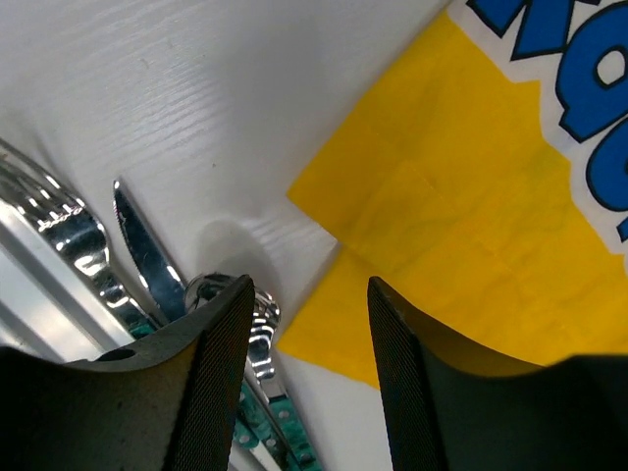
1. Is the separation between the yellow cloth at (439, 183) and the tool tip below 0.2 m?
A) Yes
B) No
A
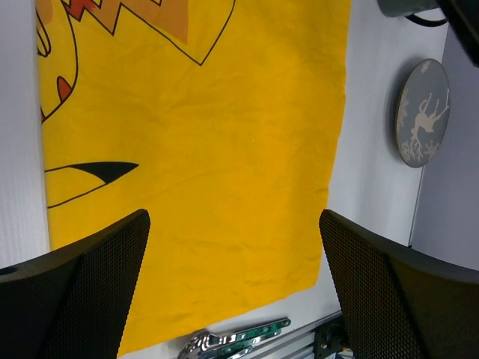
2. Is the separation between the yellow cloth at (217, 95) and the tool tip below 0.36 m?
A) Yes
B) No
A
